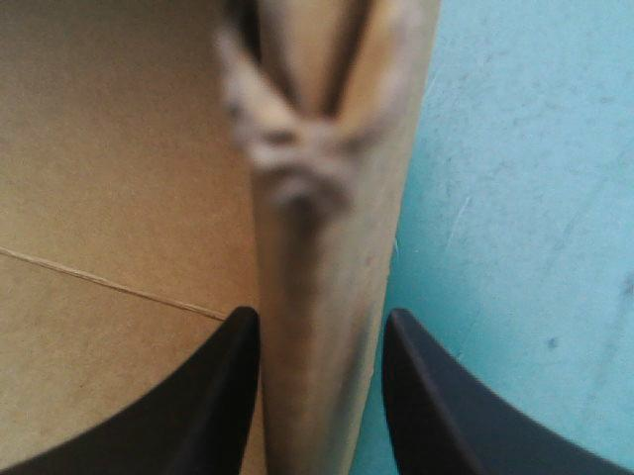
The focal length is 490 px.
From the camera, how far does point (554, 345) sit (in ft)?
0.665

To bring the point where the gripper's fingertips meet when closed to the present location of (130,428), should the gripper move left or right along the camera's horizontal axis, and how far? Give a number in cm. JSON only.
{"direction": "left", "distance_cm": 2.7}

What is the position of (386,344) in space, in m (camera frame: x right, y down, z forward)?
(0.016, 0.030, 0.112)

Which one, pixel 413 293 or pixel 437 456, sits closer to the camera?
pixel 437 456

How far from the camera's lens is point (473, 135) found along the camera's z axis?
0.216m

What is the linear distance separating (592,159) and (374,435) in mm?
149

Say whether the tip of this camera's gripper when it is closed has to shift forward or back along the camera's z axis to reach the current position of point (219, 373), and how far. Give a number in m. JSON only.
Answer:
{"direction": "back", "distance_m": 0.036}

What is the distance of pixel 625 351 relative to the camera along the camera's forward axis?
0.197m

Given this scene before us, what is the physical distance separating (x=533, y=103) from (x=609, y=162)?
0.128ft

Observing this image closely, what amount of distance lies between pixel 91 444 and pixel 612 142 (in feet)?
0.705

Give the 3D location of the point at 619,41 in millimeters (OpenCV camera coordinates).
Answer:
(127, -73, 207)

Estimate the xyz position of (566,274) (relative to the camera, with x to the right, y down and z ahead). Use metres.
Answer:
(0.103, 0.025, 0.204)

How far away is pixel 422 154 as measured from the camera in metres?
0.220

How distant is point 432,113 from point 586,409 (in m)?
0.138

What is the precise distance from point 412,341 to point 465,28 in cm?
17.0

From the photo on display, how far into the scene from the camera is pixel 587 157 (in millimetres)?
206

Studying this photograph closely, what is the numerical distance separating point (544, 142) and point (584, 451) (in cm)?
16.8

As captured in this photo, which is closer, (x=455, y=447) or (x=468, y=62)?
(x=455, y=447)

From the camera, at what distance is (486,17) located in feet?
0.718

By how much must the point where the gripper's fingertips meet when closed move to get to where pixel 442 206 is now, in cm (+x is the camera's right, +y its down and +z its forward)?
(5.4, -3.6, 9.4)

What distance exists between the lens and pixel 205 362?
90 mm

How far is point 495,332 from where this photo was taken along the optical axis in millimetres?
208

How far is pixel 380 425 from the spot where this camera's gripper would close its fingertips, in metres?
0.112

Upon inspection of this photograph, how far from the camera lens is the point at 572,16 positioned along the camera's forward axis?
0.211 m
